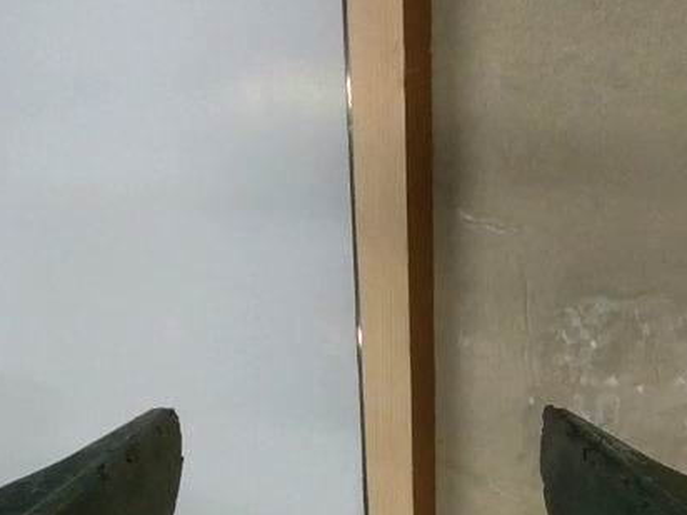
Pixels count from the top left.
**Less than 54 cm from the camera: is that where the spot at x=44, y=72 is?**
Yes

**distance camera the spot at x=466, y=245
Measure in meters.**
0.203 m

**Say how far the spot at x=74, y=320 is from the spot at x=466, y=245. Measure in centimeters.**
16.0 cm

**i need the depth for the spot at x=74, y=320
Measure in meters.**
0.280 m

